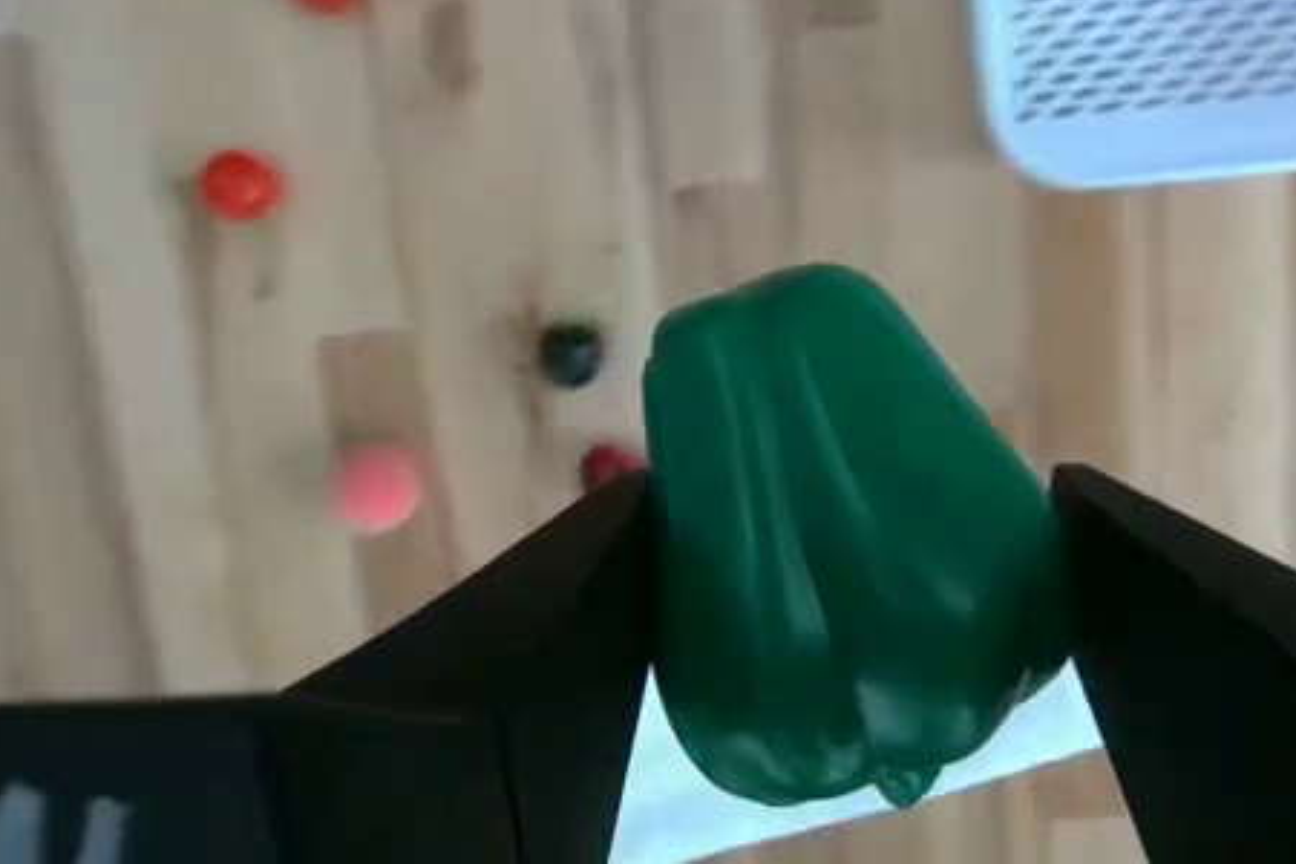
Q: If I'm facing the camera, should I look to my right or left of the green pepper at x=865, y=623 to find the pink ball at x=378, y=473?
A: right
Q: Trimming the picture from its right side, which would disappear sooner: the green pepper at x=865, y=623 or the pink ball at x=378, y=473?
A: the green pepper
